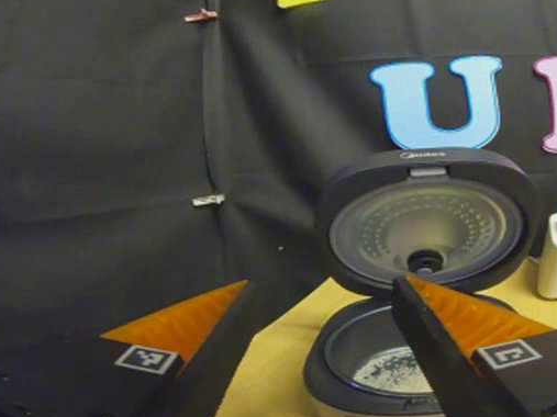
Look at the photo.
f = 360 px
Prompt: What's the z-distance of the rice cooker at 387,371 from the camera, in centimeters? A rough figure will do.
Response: 39 centimeters from the camera.

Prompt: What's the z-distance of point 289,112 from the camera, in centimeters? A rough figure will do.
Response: Its depth is about 95 centimeters.

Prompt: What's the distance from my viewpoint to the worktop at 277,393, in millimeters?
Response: Around 488 millimeters.

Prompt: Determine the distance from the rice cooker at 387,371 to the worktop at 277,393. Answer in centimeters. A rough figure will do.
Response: It's about 19 centimeters.

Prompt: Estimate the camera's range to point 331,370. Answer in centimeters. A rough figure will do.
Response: The depth is 33 centimeters.

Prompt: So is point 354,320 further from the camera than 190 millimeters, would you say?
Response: Yes

